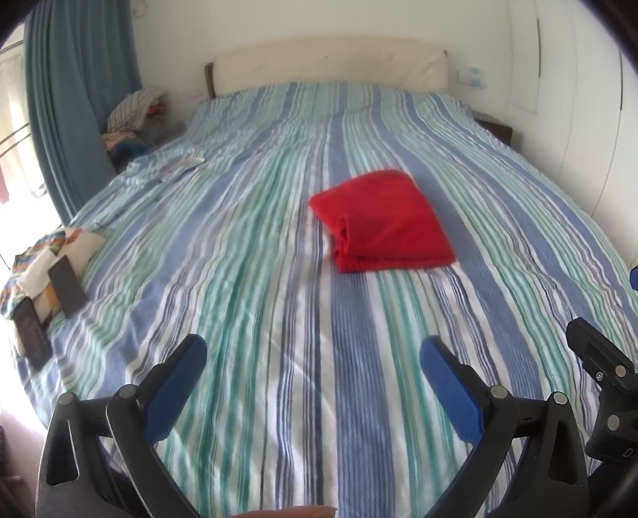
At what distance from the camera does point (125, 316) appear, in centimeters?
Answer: Looks like 31.7 cm.
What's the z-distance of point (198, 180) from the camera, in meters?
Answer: Approximately 0.671 m.
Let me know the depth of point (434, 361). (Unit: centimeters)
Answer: I'd estimate 9.0 cm.
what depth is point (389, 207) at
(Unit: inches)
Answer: About 15.9 in.
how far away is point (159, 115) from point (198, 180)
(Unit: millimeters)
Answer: approx 1608 mm
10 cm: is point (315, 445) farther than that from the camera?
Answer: Yes.
